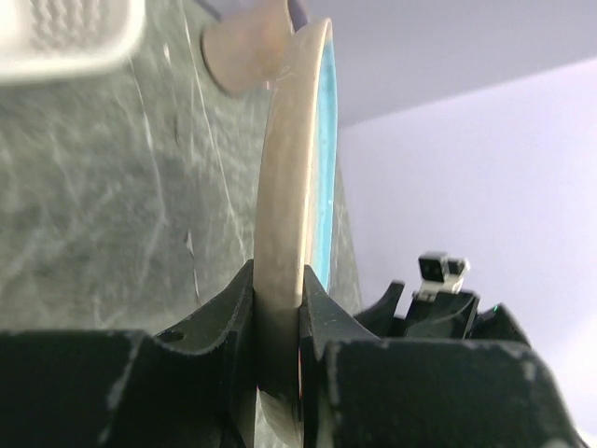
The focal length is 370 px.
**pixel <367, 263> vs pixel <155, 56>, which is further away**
pixel <367, 263>

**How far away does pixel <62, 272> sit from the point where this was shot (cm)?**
approx. 23.7 cm

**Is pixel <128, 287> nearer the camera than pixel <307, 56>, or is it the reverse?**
pixel <307, 56>

